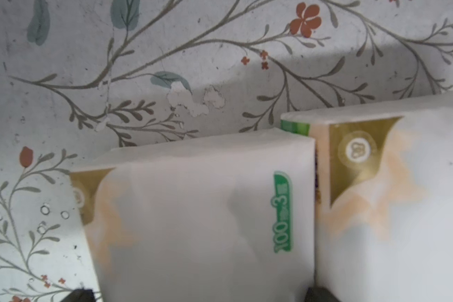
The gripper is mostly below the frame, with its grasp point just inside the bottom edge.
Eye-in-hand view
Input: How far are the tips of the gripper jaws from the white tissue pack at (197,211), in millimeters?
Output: 40 mm.
